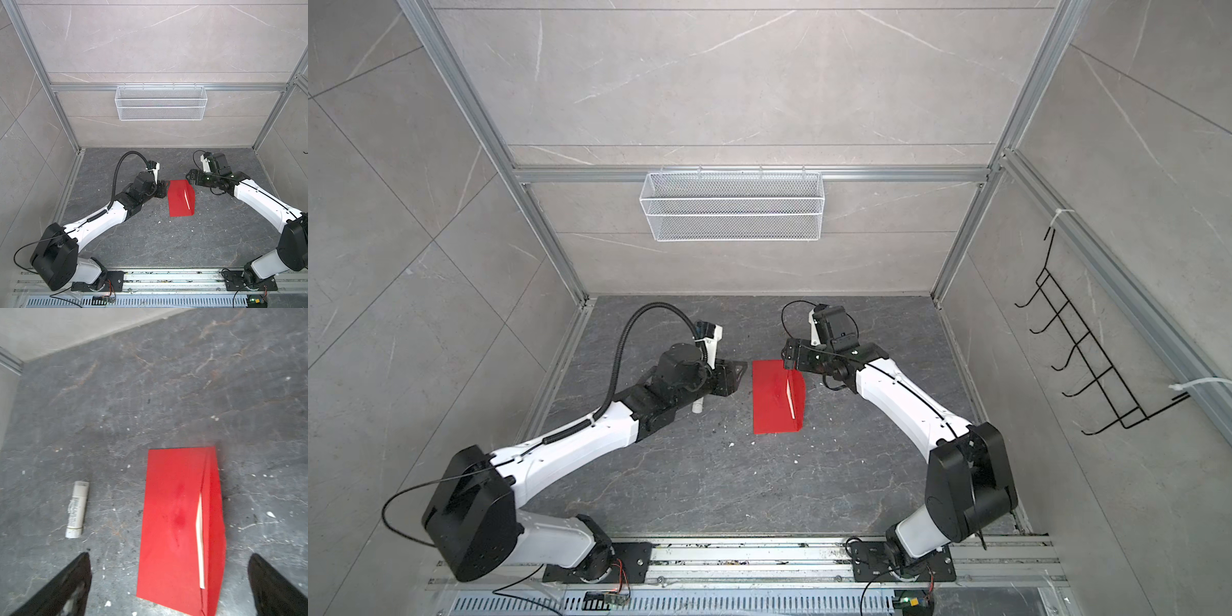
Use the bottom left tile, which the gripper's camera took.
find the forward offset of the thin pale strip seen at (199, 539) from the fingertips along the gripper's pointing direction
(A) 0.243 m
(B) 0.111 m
B
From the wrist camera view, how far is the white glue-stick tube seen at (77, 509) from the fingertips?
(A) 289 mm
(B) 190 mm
A
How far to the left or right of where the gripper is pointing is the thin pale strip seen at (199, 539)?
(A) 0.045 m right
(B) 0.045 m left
A
